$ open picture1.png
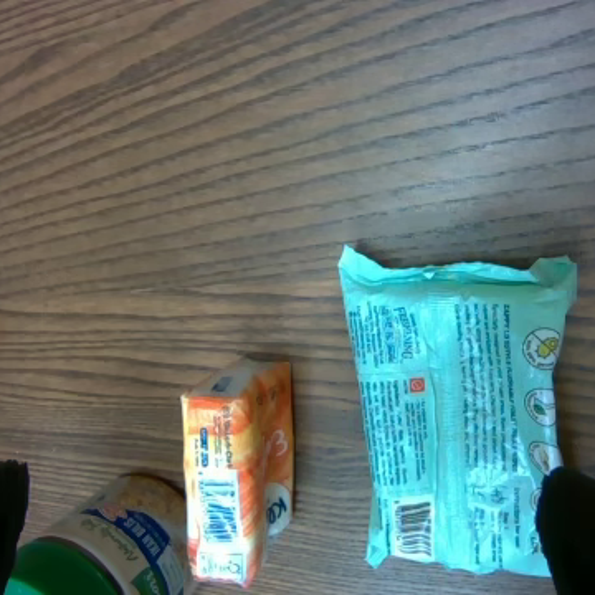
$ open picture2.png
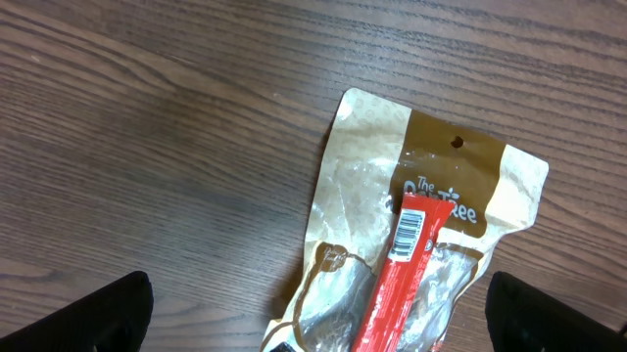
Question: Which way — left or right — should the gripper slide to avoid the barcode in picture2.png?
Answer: left

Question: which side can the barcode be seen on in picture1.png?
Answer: right

